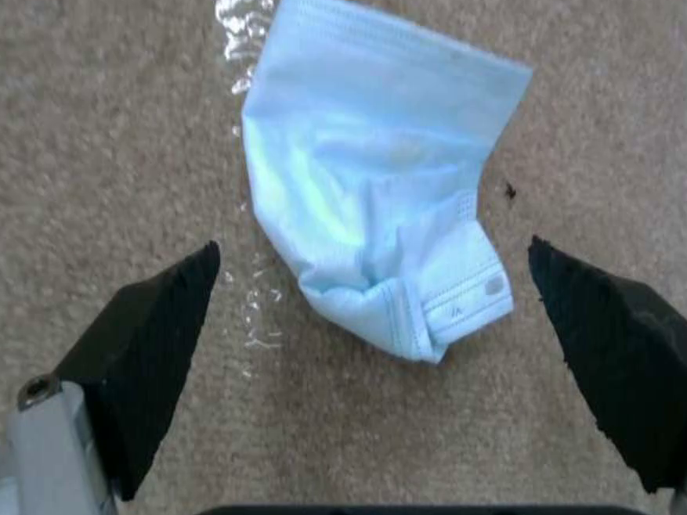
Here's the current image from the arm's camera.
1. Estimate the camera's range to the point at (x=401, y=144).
0.157 meters
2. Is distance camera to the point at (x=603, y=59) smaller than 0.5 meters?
Yep
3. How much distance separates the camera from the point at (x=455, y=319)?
0.160 meters
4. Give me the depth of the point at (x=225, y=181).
0.156 meters
